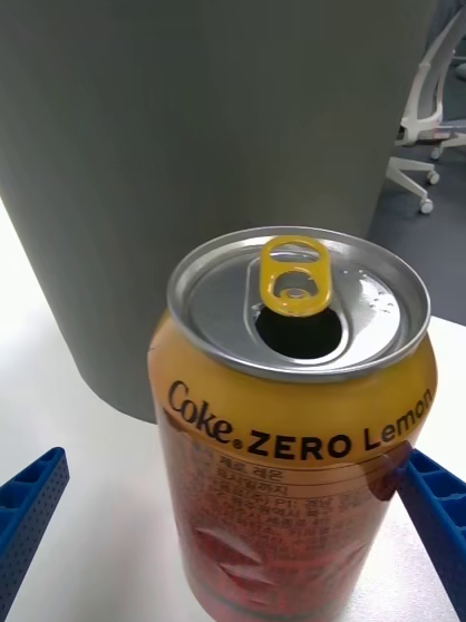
- hey which is further back, the can at <291, 437> or the gray cup at <201, 137>
Tell me briefly.
- The gray cup, I'd say.
- How far off is pixel <183, 75> from whoever took this picture? Roughly is fine. Tell me briefly.
- Maybe 5 in.
- Estimate the distance from the camera to pixel <465, 176>. Roughly is fine. Tell me briefly.
- Estimated at 92 in.
- depth of pixel <397, 252>
Roughly is fine. Tell me briefly.
- 67 in from the camera.
- Need to know the nearer one: pixel <453, 237> or pixel <294, 415>. Tell me briefly.
- Pixel <294, 415> is in front.
- Work out how far pixel <161, 394> is from the camera's viewpoint. Roughly is fine. Tell me briefly.
- Approximately 4 in.
